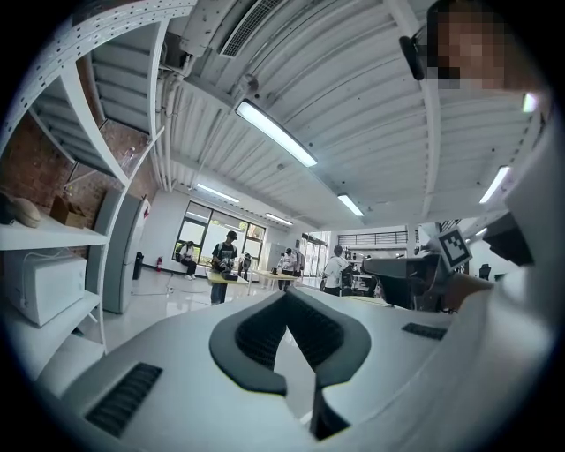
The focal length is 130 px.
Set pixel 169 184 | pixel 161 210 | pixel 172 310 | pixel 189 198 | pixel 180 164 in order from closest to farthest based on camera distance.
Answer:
pixel 172 310 < pixel 180 164 < pixel 169 184 < pixel 161 210 < pixel 189 198

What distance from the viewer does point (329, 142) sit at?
1.741 meters

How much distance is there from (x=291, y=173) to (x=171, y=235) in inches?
161.92

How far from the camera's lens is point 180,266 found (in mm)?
3543

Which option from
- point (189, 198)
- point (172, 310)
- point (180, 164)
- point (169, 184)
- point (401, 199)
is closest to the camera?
point (172, 310)

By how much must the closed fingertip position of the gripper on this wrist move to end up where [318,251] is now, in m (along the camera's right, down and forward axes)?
(1.398, 1.028, 5.491)

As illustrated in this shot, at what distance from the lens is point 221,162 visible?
2537 millimetres

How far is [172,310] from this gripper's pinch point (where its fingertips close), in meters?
2.469

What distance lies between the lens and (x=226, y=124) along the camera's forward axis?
1622 mm

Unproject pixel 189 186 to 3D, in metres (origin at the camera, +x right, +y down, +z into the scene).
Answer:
(-3.223, -1.322, 3.854)

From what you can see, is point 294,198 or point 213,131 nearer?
point 213,131

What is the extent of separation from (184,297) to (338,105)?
3.880 metres

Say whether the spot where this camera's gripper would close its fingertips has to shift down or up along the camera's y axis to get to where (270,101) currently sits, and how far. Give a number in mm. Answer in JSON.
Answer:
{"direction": "up", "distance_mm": 1555}

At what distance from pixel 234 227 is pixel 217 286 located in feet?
11.968

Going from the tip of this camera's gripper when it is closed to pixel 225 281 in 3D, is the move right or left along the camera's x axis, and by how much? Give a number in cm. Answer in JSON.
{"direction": "left", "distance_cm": 83.2}

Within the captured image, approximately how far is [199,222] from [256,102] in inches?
172.52

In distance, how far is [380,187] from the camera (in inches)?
96.43

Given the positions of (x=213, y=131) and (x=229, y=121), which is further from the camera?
(x=213, y=131)

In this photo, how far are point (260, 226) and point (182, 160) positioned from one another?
3.837m

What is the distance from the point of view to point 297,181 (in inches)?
113.00

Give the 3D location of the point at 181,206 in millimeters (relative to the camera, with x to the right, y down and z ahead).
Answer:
(-3496, -669, 3834)

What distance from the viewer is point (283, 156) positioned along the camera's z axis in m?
2.194

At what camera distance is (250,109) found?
1038mm

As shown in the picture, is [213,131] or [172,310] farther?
[213,131]

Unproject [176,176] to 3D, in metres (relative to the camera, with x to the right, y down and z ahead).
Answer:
(-3.265, -1.495, 3.227)

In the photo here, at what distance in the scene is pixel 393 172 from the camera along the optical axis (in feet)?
6.420

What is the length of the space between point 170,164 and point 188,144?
49.79 inches
